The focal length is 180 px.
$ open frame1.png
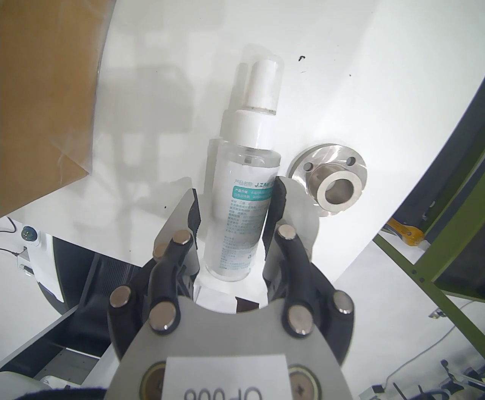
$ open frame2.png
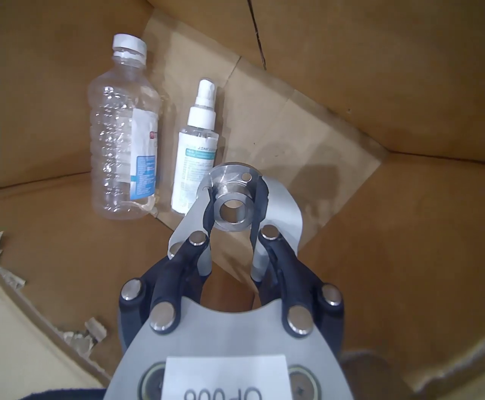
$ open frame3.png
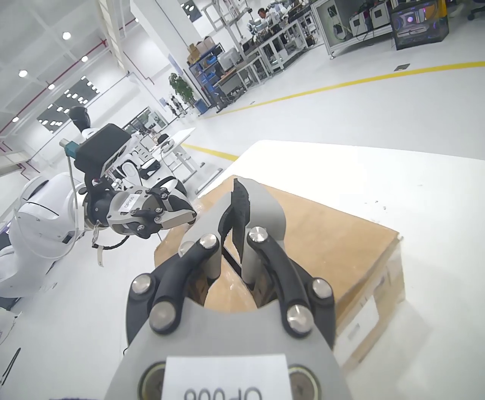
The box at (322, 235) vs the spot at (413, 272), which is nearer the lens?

box at (322, 235)

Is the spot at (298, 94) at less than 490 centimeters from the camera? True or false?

true

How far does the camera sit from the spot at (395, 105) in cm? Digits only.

132.9

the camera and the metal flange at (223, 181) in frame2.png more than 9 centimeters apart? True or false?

true

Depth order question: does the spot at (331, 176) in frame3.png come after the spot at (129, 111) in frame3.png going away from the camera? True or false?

false

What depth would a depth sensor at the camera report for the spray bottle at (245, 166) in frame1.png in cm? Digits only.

9.7

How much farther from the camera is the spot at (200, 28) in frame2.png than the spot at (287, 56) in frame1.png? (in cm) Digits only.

5.7

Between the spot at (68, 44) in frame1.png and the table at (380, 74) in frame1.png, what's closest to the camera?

spot at (68, 44) in frame1.png

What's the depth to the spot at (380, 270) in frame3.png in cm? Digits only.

14.2

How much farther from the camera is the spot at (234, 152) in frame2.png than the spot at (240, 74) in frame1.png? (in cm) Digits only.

8.6

